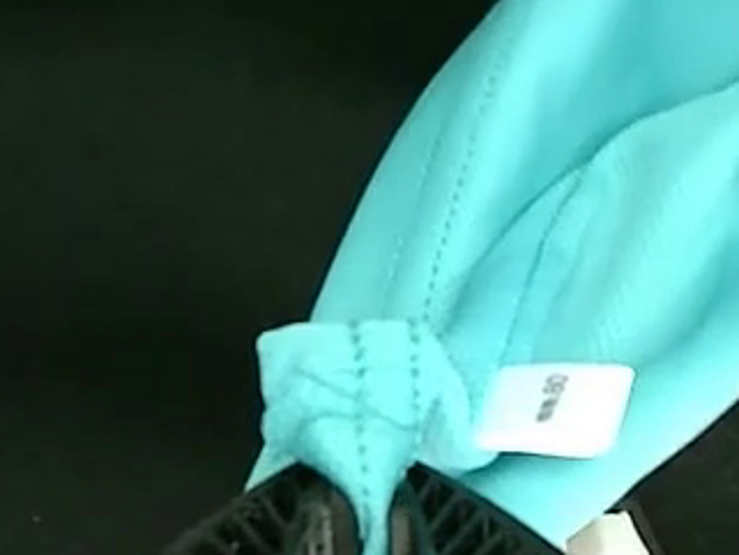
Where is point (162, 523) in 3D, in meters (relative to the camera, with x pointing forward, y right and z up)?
(0.243, -0.047, -0.057)

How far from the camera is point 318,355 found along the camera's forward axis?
0.133m

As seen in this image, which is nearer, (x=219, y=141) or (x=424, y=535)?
(x=424, y=535)

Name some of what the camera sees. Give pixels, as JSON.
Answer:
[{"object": "white label", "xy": [553, 411]}]

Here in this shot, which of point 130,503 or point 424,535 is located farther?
point 130,503

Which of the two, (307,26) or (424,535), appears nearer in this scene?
(424,535)

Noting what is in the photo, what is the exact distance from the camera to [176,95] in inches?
7.86

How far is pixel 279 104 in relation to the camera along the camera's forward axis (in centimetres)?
19.9

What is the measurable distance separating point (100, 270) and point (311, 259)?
0.042m

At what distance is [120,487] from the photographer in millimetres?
239

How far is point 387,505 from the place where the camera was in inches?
4.98

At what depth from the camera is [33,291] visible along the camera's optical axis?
0.219 meters

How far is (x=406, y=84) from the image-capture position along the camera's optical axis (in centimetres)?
19.6

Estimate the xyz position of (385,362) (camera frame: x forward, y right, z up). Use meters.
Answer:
(0.133, 0.002, -0.011)

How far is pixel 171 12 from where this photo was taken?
0.634 ft

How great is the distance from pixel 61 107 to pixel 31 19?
0.052ft

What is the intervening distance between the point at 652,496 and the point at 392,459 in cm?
12.1

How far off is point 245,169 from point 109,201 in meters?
0.027
